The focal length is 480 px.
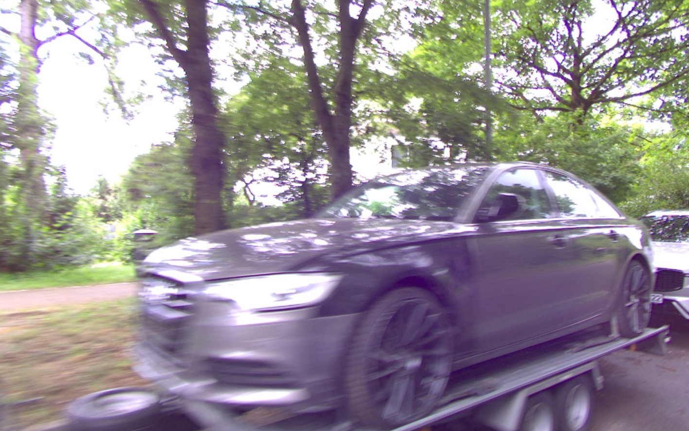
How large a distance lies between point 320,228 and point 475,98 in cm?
452

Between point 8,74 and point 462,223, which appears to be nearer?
point 462,223

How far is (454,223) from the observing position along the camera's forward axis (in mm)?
2712

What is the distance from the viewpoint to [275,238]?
2.45m

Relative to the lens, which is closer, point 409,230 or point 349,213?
point 409,230

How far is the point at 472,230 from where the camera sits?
2.77m

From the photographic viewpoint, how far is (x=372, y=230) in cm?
248

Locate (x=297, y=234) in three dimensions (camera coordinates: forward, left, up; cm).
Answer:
(241, 24, -9)

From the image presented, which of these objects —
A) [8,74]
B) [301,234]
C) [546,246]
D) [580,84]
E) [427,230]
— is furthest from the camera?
[580,84]

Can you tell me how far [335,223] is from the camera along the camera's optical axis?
8.78 ft

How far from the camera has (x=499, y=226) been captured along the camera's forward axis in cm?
295

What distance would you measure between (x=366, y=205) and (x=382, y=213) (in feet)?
1.06

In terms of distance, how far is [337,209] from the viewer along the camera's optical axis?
12.7 ft

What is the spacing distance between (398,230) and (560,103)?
14.6 meters

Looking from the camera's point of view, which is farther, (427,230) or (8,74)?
(8,74)

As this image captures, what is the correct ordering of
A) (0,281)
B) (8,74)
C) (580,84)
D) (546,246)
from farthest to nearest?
(580,84) → (8,74) → (0,281) → (546,246)

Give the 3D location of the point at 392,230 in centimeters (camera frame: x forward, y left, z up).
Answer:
(252, -25, -7)

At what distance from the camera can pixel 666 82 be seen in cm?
1300

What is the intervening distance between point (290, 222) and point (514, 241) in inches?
52.9

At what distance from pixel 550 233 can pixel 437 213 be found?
0.85 m

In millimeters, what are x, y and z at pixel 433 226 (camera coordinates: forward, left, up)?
(2607, -475, -58)

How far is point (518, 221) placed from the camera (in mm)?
3078

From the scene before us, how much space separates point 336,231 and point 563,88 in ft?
57.6
